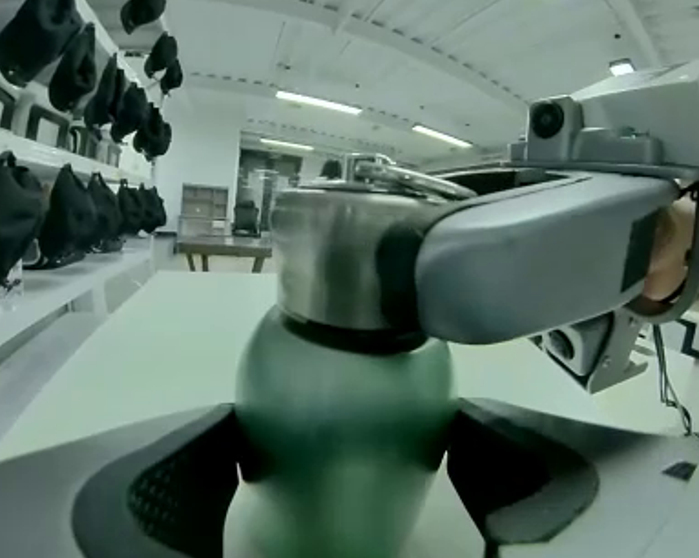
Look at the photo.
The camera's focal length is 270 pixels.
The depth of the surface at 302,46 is 2.57 meters.
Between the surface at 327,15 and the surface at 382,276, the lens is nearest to the surface at 382,276.
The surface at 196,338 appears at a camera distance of 0.25 meters.
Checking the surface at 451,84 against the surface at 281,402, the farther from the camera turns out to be the surface at 451,84.
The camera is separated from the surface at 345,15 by 1.81 meters.
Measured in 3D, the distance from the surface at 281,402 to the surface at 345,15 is 2.89 meters.
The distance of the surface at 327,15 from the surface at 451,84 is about 1.88 meters.
